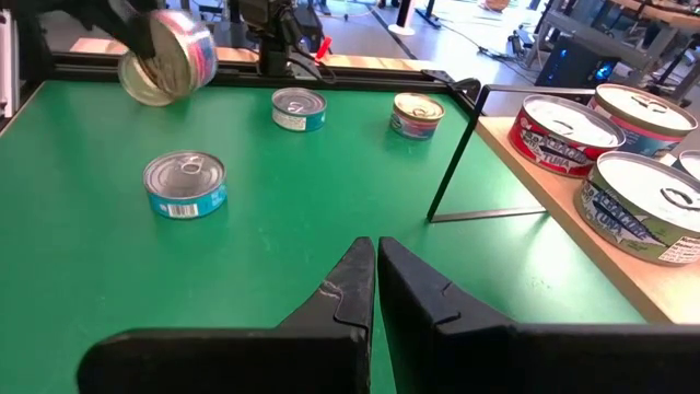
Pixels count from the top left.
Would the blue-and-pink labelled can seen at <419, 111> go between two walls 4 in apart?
Yes.
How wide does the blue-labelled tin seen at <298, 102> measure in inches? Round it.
3 in.
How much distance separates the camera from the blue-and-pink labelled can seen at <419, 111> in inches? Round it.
23 in.
